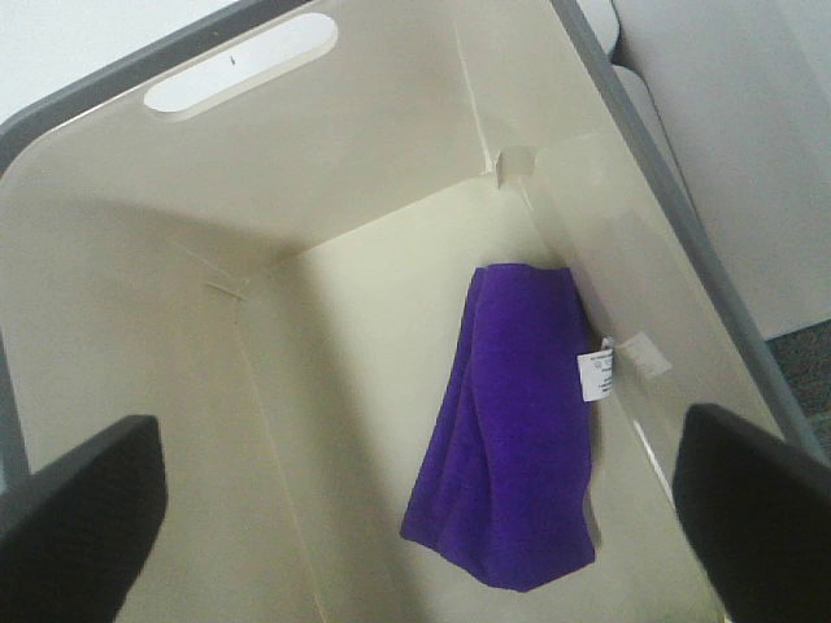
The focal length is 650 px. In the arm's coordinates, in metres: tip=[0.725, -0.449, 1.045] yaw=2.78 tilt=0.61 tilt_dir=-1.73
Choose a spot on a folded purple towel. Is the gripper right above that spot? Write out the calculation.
Folded purple towel: pixel (513, 422)
Spot straight below the gripper: (467, 448)
Gap right in the picture ≈ 0.026 m
Gap up in the picture ≈ 0.014 m
Picture right, in the arm's axes = (cos(yaw), sin(yaw)) = (cos(2.78), sin(2.78)) = (-0.935, 0.354)
Picture up, in the arm's axes = (-sin(yaw), cos(yaw)) = (-0.354, -0.935)
Move = gap right · picture right + gap up · picture up = 0.026 · (-0.935, 0.354) + 0.014 · (-0.354, -0.935) = (-0.029, -0.004) m
Goal = tip + move = (0.725, -0.449) + (-0.029, -0.004) = (0.696, -0.453) m
Distance to move = √((-0.029)² + (-0.004)²) = 0.029 m
Lined up (within 0.02 m)? 0.029 ≥ 0.02, so no
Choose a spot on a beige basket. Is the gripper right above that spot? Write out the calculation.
Beige basket: pixel (261, 195)
Spot straight below the gripper: (467, 448)
Gap right in the picture ≈ -0.108 m
Gap up in the picture ≈ 0.137 m
Picture right, in the arm's axes = (cos(yaw), sin(yaw)) = (cos(2.78), sin(2.78)) = (-0.935, 0.354)
Picture up, in the arm's axes = (-sin(yaw), cos(yaw)) = (-0.354, -0.935)
Move = gap right · picture right + gap up · picture up = -0.108 · (-0.935, 0.354) + 0.137 · (-0.354, -0.935) = (0.052, -0.166) m
Goal = tip + move = (0.725, -0.449) + (0.052, -0.166) = (0.777, -0.615) m
Distance to move = √(0.052² + (-0.166)²) = 0.174 m
Lined up (within 0.02 m)? 0.174 ≥ 0.02, so no
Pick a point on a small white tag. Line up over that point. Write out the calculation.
Small white tag: pixel (596, 374)
Spot straight below the gripper: (467, 448)
Gap right in the picture ≈ 0.072 m
Gap up in the picture ≈ 0.040 m
Picture right, in the arm's axes = (cos(yaw), sin(yaw)) = (cos(2.78), sin(2.78)) = (-0.935, 0.354)
Picture up, in the arm's axes = (-sin(yaw), cos(yaw)) = (-0.354, -0.935)
Move = gap right · picture right + gap up · picture up = 0.072 · (-0.935, 0.354) + 0.040 · (-0.354, -0.935) = (-0.081, -0.012) m
Goal = tip + move = (0.725, -0.449) + (-0.081, -0.012) = (0.644, -0.461) m
Distance to move = √((-0.081)² + (-0.012)²) = 0.082 m
Lined up already (within 0.02 m)? 0.082 ≥ 0.02, so no
